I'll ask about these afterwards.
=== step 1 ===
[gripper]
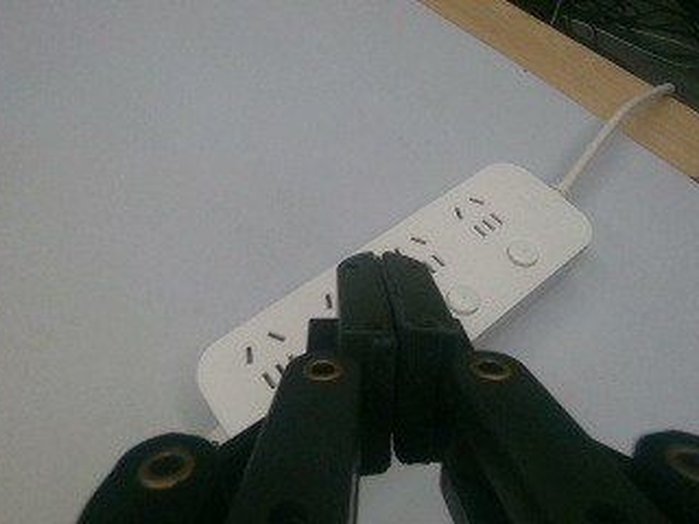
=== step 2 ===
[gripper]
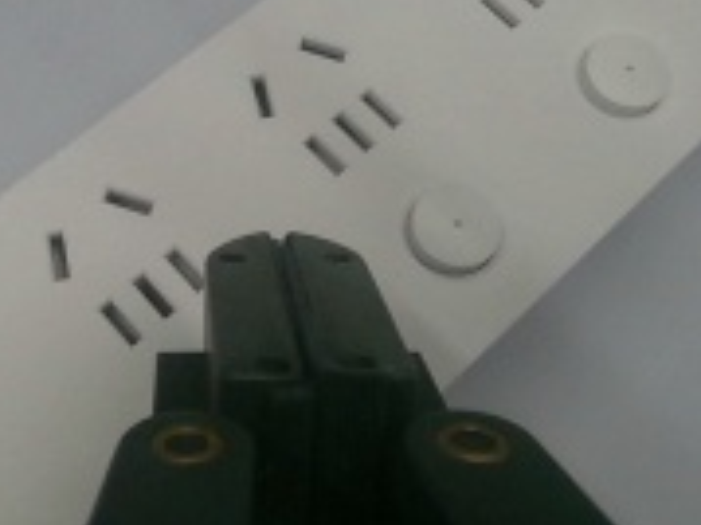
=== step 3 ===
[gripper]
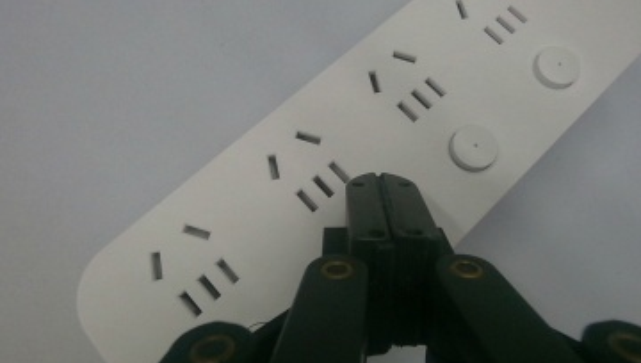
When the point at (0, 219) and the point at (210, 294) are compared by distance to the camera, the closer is the point at (210, 294).
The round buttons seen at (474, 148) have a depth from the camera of 114 mm.
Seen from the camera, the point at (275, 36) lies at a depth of 161 mm.
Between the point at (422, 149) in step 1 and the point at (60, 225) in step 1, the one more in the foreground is the point at (60, 225) in step 1.
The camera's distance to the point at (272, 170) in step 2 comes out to 133 mm.
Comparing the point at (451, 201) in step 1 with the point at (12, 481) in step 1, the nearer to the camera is the point at (12, 481) in step 1.
